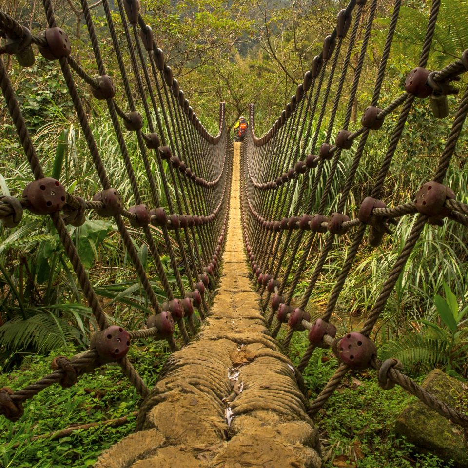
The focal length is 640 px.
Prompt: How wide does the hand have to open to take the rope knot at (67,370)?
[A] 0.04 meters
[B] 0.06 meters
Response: [A]

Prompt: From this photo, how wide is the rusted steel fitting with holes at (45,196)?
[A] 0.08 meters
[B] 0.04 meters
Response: [A]

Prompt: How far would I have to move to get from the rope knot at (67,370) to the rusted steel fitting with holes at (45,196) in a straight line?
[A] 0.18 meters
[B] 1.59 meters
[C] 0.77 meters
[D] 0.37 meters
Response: [D]

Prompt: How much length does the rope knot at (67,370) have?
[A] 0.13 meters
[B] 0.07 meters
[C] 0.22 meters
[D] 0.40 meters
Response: [B]

